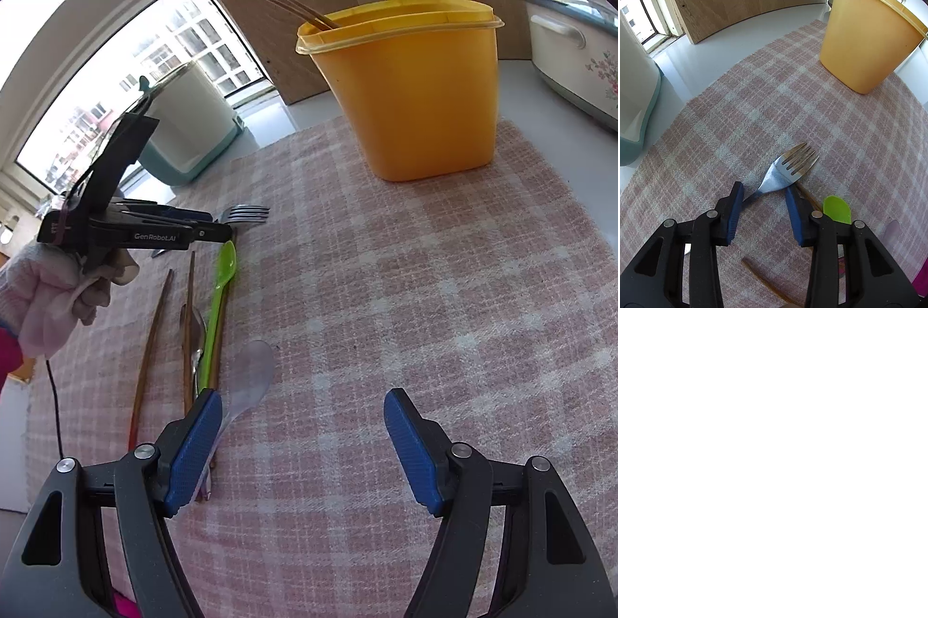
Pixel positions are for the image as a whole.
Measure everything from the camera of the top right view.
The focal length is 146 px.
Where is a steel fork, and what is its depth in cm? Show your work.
Pixel: (786, 170)
Opposite edges: (768, 168), (785, 187)
Size in the image = sqrt((785 - 768)^2 + (187 - 168)^2) = 25 px
Physical size: about 2.1 cm
Depth = focal length * physical size / size in the image = 146 * 2.1 / 25 = 12.3 cm
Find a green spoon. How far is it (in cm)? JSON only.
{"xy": [837, 209], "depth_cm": 10.4}
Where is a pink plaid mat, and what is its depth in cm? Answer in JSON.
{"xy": [762, 94], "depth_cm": 15.1}
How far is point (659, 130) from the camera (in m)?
0.140
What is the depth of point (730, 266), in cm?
10.2
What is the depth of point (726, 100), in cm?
14.9
